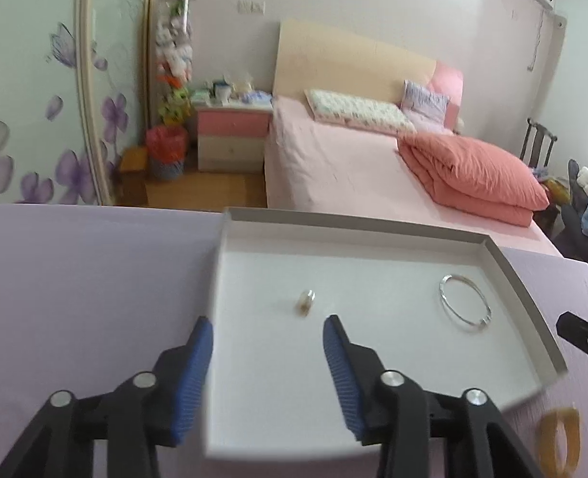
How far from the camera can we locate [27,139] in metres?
0.63

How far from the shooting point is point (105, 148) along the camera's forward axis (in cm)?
123.2

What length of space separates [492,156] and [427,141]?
12.76 inches

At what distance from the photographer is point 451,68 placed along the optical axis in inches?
70.21

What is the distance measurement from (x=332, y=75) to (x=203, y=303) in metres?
1.98

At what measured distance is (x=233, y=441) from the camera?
141 mm

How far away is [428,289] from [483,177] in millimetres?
1022

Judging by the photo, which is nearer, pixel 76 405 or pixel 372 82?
pixel 76 405

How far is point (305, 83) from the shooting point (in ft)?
5.89

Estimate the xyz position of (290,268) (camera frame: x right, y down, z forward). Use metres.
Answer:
(-0.003, 0.026, 0.261)

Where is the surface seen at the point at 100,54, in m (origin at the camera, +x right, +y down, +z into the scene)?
(-0.879, -0.893, 0.960)

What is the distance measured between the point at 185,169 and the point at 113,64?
0.85 metres

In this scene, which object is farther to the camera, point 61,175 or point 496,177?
point 496,177

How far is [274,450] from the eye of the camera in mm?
141

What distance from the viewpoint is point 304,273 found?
258 mm

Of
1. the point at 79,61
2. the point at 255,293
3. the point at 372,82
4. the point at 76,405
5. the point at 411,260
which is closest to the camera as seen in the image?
the point at 76,405

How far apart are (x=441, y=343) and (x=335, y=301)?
0.10m

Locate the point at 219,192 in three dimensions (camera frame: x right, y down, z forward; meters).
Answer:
(-0.430, -0.273, 1.659)

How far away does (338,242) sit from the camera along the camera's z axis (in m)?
0.29

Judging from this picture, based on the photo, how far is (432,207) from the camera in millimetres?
1085

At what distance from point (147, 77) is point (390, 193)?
1691mm

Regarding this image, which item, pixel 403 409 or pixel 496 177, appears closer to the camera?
pixel 403 409

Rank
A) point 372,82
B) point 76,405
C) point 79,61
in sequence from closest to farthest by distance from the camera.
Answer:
point 76,405 → point 79,61 → point 372,82
